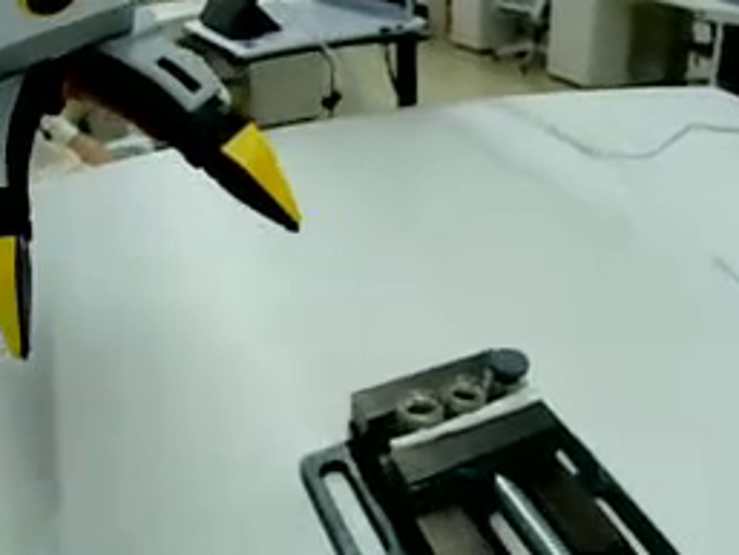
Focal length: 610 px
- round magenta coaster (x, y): no round magenta coaster in this image
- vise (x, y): (484,530)
